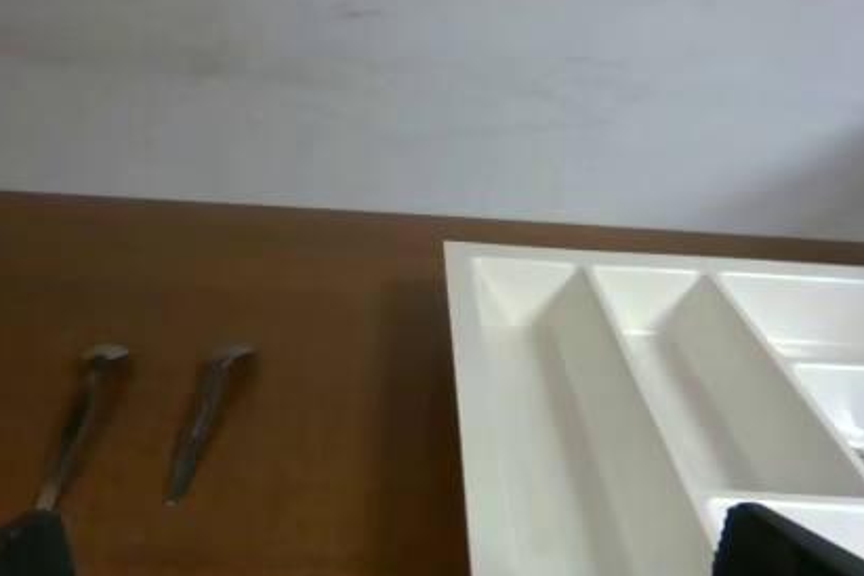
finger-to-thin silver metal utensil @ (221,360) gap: 338 millimeters
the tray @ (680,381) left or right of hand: right
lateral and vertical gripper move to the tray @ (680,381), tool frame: right: 176 millimeters, then down: 162 millimeters
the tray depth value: 430 millimeters
